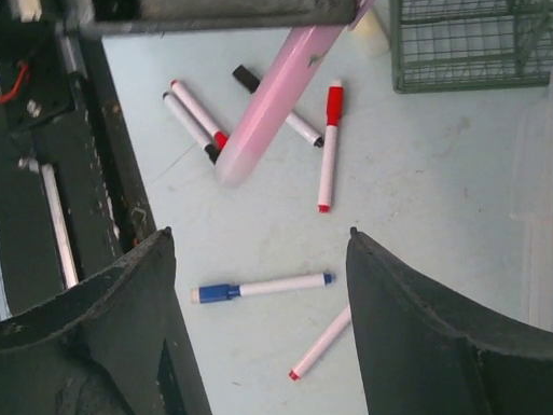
The blue-capped marker at (x=224, y=291) is the target. Which way does the red-capped marker at (x=335, y=94) have to move in the image to reach it, right or left?
left
Compared to the red-capped marker at (x=335, y=94), which way vertically is the blue-capped marker at (x=224, y=291) in the image, down or up?
down
